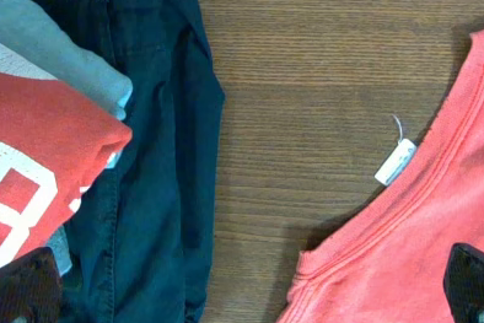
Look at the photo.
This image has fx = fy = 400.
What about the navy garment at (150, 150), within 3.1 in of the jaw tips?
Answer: Nope.
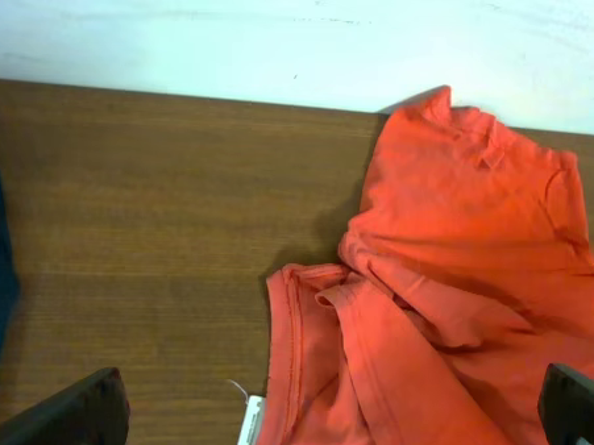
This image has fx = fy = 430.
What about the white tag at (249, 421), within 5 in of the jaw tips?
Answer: Nope.
